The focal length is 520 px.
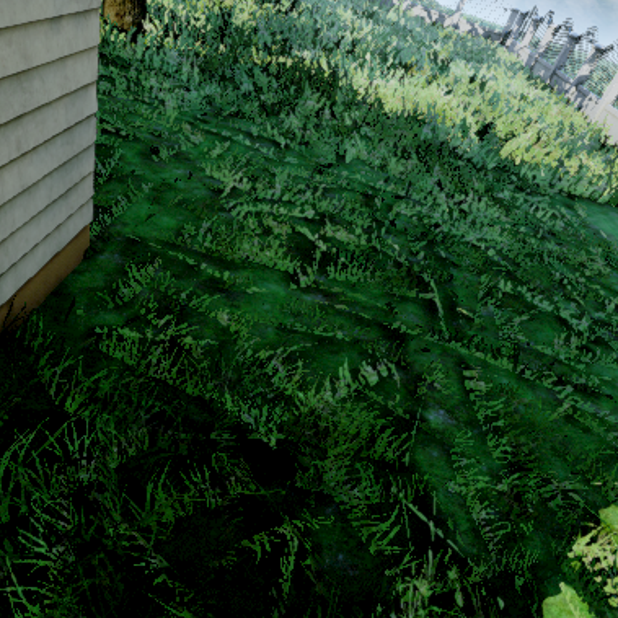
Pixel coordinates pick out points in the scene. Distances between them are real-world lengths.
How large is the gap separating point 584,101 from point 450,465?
20821 millimetres

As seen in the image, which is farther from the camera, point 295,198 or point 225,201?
point 295,198

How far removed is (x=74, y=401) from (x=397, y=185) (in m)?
6.91

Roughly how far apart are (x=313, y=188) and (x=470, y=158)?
4.94m

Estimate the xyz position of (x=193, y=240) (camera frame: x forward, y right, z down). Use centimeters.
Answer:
(588, -133, -75)

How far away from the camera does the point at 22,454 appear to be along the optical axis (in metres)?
2.88

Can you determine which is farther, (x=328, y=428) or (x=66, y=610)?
(x=328, y=428)

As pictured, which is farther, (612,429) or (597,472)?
(612,429)

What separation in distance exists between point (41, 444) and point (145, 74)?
881cm

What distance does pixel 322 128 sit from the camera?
10.6 metres

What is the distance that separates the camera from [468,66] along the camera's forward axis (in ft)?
71.6

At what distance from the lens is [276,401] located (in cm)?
395

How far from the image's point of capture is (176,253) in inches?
214

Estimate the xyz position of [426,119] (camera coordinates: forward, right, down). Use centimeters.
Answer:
(1281, 266, -435)

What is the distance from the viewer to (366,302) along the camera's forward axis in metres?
5.90

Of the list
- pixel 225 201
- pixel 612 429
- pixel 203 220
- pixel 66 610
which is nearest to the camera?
pixel 66 610

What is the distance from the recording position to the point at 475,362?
18.3 ft

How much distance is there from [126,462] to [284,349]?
6.17 feet

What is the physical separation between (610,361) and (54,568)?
615cm

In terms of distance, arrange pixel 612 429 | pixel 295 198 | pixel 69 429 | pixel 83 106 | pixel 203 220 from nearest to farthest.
pixel 69 429 → pixel 83 106 → pixel 612 429 → pixel 203 220 → pixel 295 198

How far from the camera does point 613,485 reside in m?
4.66

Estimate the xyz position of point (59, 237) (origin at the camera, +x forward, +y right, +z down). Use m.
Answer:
(4.28, -2.11, -0.59)

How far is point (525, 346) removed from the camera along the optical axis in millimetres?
6100
